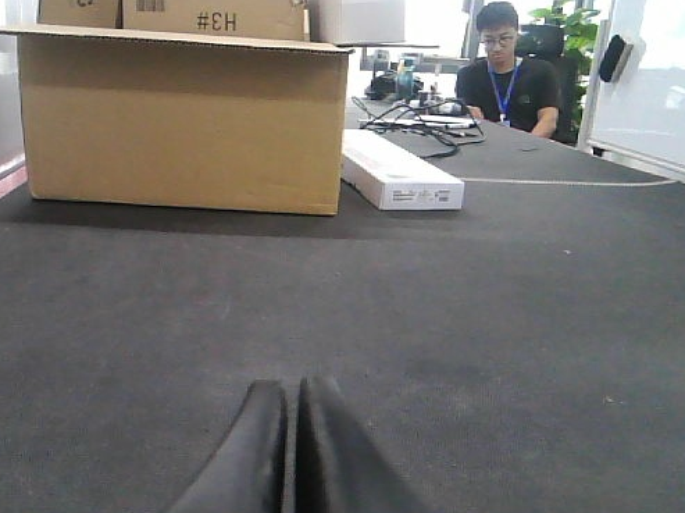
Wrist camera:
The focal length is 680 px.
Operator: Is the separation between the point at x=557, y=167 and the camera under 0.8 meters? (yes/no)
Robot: no
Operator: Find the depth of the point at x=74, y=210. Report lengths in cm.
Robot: Estimated at 95.6 centimeters.
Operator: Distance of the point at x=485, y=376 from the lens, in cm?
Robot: Its depth is about 56.9 centimeters.
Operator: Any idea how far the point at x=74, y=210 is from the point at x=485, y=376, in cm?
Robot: They're about 65.0 centimeters apart.
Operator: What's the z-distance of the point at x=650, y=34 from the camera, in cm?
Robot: 165.0 centimeters, roughly.
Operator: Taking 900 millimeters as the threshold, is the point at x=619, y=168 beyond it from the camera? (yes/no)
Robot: yes
